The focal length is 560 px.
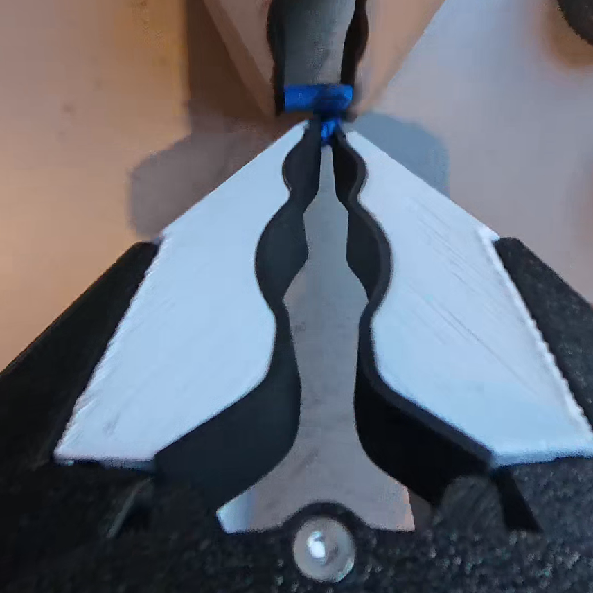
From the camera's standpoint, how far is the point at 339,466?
188 mm

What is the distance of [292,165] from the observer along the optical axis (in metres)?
0.119

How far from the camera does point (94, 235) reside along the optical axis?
0.163 metres

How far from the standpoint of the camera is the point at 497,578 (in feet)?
0.179

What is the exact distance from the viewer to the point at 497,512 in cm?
6.2
